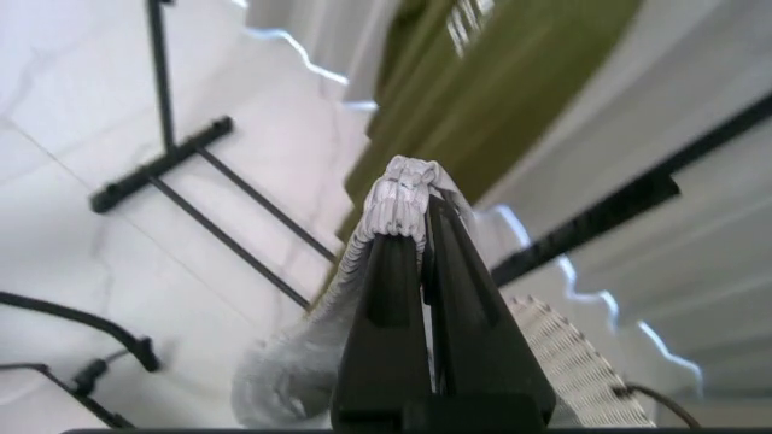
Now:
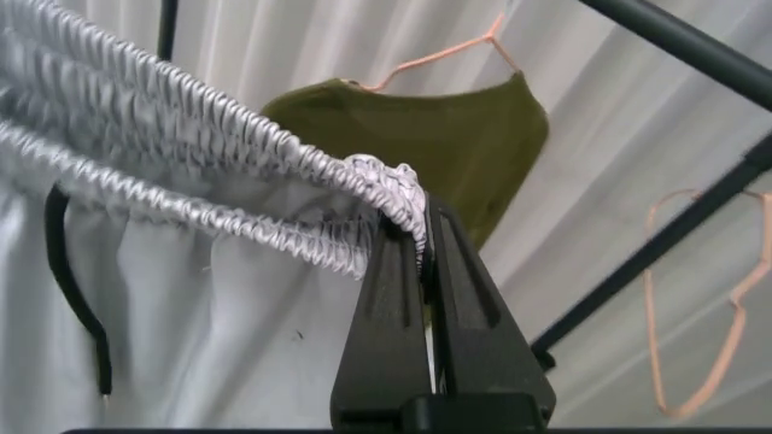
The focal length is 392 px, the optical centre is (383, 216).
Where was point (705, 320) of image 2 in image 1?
out of view
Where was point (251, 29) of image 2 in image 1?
out of view
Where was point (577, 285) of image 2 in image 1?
[669, 134]
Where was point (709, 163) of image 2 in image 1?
out of view
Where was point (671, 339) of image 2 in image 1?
[771, 202]
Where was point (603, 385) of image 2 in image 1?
[667, 247]
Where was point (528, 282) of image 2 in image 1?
[609, 130]
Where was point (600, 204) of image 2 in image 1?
[737, 25]
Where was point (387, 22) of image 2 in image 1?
out of view
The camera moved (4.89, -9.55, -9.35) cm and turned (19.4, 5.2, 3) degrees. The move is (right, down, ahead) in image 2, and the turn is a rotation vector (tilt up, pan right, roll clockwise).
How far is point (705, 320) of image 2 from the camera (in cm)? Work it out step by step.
In image 1: out of view, so can't triangulate
Depth by eye ≈ 97.5 cm
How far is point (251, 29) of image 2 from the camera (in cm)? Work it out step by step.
In image 1: out of view, so can't triangulate
Depth by eye ≈ 118.6 cm
